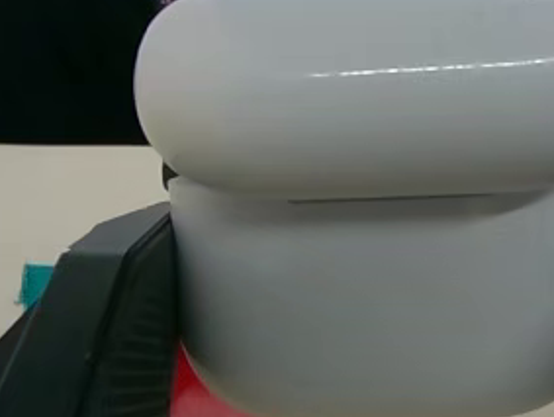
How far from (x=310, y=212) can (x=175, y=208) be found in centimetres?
1.7

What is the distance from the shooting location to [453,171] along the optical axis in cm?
7.7

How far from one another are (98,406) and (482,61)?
0.155 ft

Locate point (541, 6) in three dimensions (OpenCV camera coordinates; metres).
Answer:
(0.027, -0.020, 0.076)

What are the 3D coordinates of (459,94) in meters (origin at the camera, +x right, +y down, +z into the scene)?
(0.018, -0.011, 0.074)

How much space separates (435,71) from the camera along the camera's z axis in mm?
74

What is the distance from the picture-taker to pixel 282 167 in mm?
78

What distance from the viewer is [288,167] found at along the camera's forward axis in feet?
0.257

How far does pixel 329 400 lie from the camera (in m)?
0.091

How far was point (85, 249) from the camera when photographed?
0.277ft

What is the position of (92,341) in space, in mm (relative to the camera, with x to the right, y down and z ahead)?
(-16, 12, 70)

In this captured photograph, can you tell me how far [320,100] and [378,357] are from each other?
0.031 meters

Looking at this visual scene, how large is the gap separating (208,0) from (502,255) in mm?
42

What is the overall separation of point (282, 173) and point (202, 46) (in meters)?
0.015

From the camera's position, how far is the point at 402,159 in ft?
0.251

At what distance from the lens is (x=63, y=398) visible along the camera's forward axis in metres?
0.065

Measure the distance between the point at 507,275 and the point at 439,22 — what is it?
0.029 meters

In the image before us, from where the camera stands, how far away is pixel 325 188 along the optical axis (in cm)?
8.0
